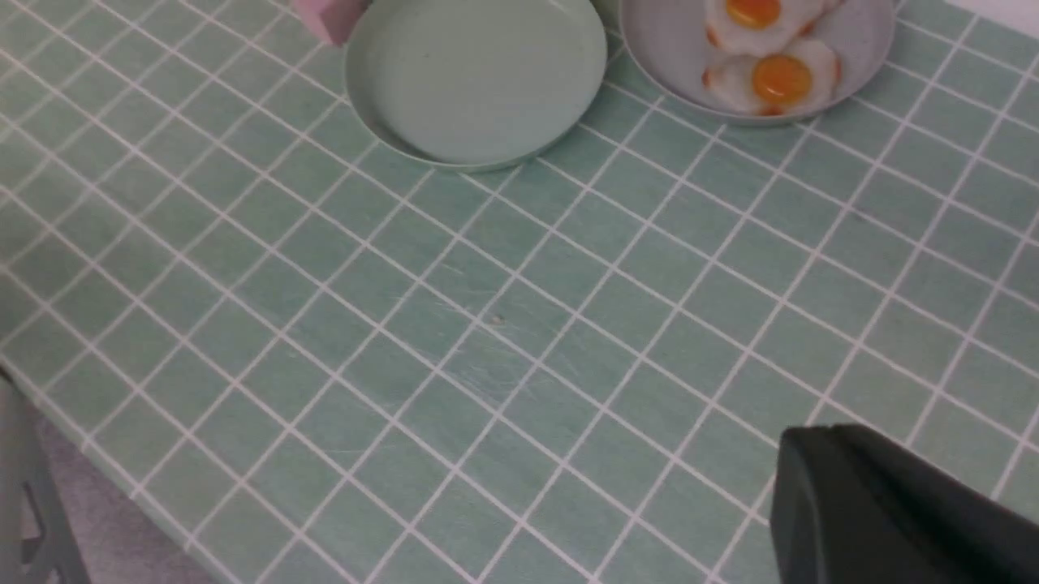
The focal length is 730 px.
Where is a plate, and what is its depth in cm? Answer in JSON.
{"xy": [474, 71], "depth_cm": 54.3}
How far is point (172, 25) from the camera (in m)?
0.598
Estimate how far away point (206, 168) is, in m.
0.536
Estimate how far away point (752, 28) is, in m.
0.528
